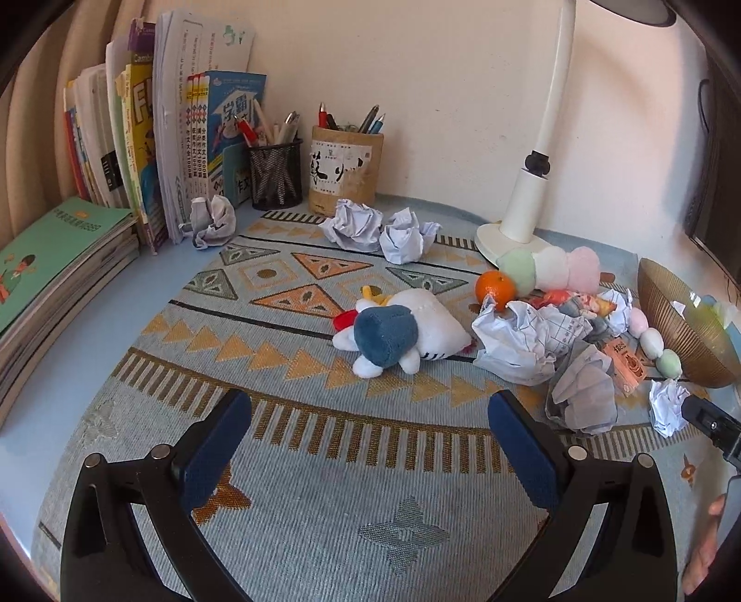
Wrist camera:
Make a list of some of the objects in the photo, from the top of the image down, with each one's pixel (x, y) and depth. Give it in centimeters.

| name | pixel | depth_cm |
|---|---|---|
| blue book | [226, 97] | 25.2 |
| brown pen holder | [343, 164] | 31.8 |
| black mesh pen holder | [275, 170] | 35.2 |
| white desk lamp | [523, 212] | 33.0 |
| crumpled white paper | [214, 225] | 26.8 |
| crumpled white paper | [354, 227] | 28.6 |
| crumpled white paper | [404, 240] | 26.7 |
| pastel plush ball toy | [583, 263] | 21.7 |
| pastel plush ball toy | [518, 264] | 24.9 |
| pastel plush ball toy | [551, 266] | 23.5 |
| white plush toy | [412, 326] | 17.0 |
| crumpled white paper | [523, 343] | 16.4 |
| crumpled white paper | [581, 398] | 14.1 |

